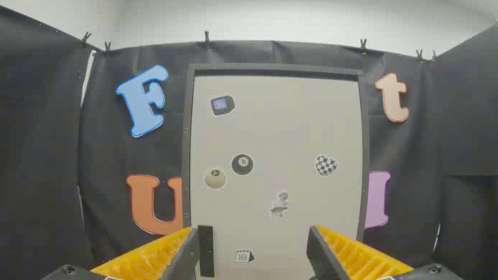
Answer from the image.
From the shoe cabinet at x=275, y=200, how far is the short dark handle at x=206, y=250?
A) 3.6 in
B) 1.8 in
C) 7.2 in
C) 7.2 in
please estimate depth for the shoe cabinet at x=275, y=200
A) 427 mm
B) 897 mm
A) 427 mm
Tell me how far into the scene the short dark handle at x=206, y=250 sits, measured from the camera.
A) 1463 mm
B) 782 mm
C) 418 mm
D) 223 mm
C) 418 mm
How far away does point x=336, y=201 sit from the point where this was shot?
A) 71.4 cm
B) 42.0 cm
B) 42.0 cm
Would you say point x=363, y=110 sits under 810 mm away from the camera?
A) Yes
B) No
A) Yes
